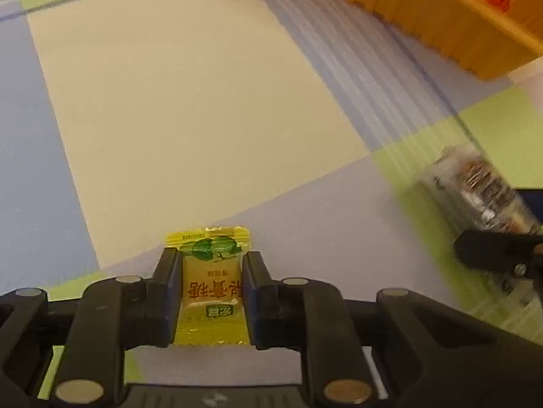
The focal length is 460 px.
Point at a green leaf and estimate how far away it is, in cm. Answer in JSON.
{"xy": [211, 289], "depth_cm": 14.9}
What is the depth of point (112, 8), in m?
0.271
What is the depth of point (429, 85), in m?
0.264
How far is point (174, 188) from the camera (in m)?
0.212
